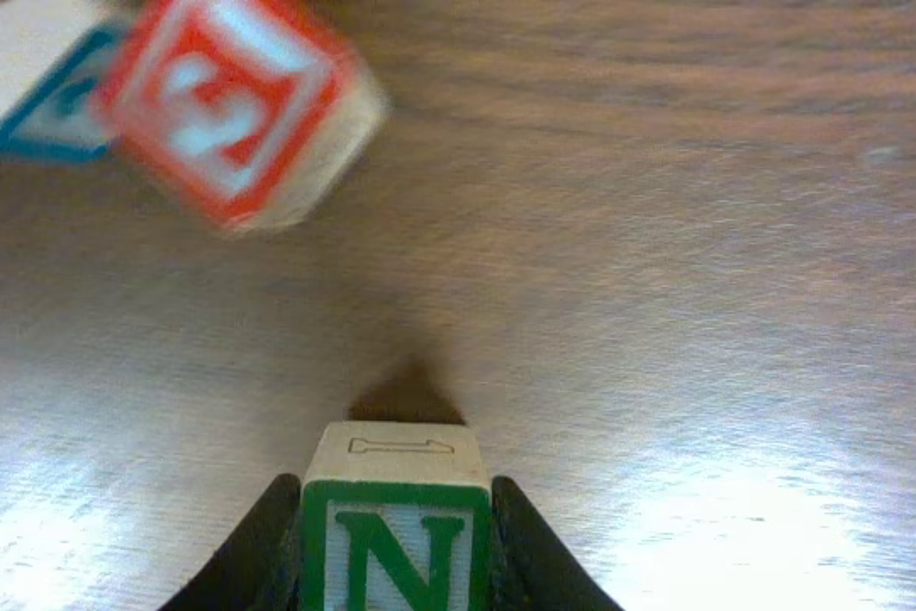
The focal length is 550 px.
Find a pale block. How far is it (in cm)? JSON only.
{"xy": [399, 486], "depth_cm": 7.7}
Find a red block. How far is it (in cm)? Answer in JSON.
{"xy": [240, 102], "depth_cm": 8.1}
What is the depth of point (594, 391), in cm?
11.1
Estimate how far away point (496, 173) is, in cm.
10.7
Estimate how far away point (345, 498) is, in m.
0.08
